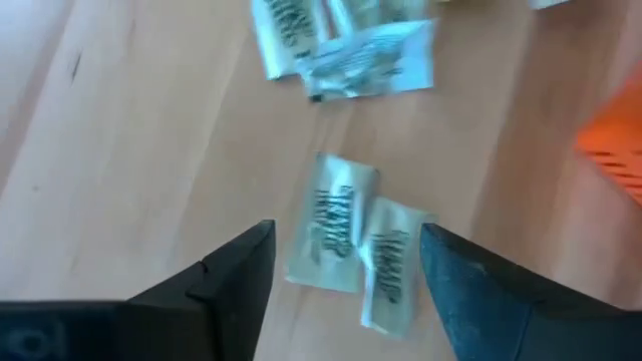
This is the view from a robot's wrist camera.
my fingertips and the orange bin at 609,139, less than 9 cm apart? No.
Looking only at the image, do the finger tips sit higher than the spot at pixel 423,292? Yes.
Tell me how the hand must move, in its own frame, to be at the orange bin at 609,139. 10.5 cm to the right, 2.8 cm up, 3.1 cm forward.
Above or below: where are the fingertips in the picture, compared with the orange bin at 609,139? Below.
